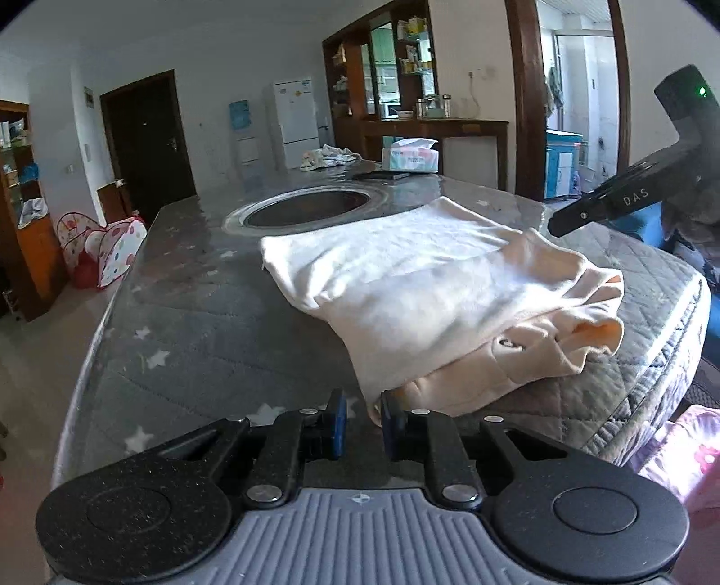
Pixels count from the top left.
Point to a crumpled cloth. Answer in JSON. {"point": [326, 155]}
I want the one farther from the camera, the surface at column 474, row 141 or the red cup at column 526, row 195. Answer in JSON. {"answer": null}
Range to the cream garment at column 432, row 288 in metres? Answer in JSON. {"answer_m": 0.25}
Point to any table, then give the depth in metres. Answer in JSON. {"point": [189, 315], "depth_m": 0.31}
